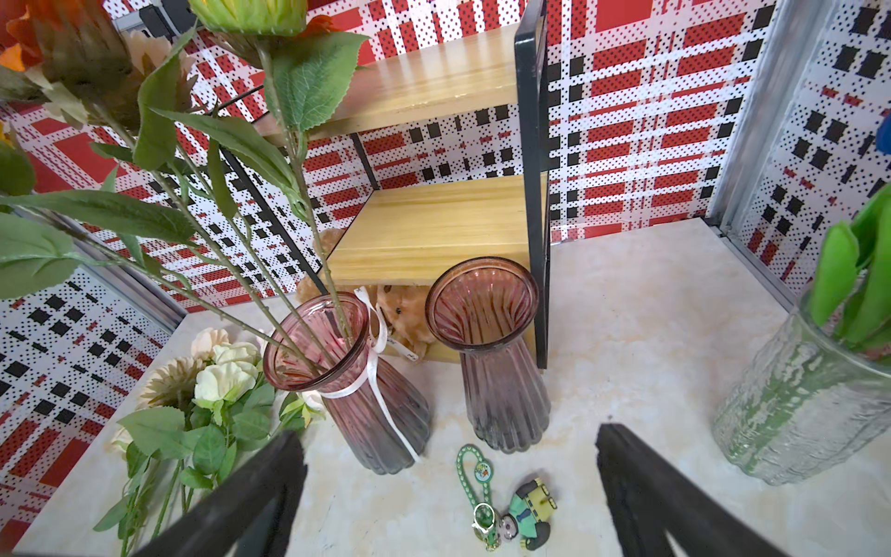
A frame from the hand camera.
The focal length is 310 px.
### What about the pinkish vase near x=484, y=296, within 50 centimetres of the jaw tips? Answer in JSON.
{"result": true}

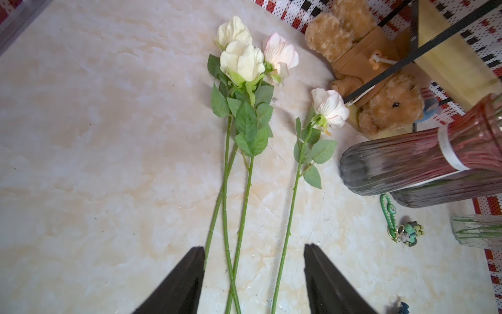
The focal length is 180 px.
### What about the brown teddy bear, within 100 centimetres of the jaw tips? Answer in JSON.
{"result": true}

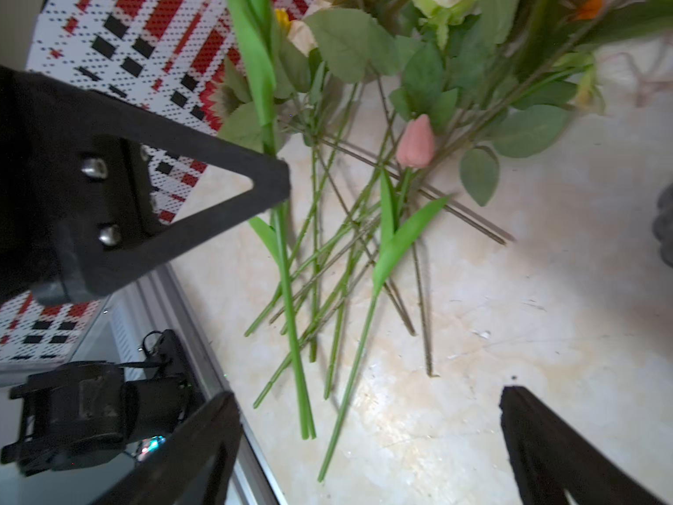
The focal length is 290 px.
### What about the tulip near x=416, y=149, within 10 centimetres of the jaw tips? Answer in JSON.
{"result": false}

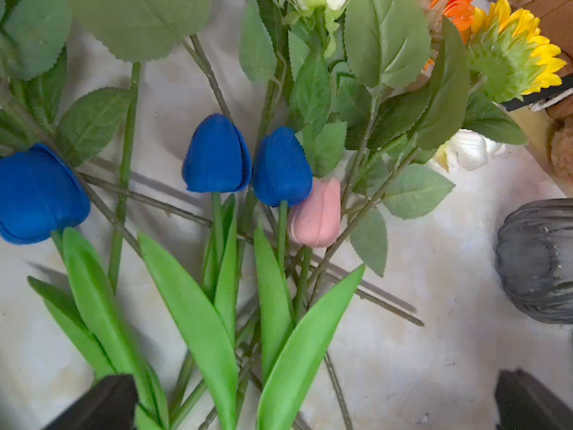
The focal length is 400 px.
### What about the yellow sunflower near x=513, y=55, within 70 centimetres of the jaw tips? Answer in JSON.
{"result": true}

